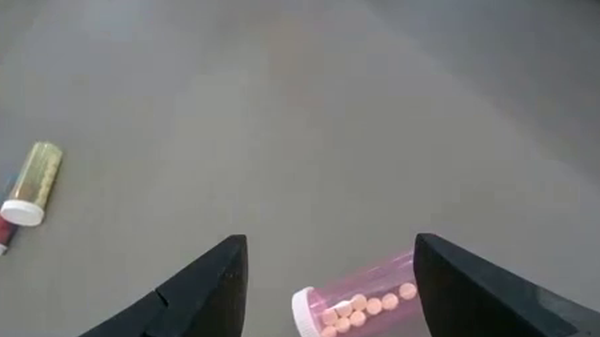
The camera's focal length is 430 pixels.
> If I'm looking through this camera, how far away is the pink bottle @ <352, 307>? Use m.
0.170 m
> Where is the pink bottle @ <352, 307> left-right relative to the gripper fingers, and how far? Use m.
right 0.009 m
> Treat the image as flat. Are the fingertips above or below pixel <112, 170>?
below
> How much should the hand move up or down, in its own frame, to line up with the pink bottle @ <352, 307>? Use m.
down 0.049 m
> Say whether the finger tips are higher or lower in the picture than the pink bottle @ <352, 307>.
higher
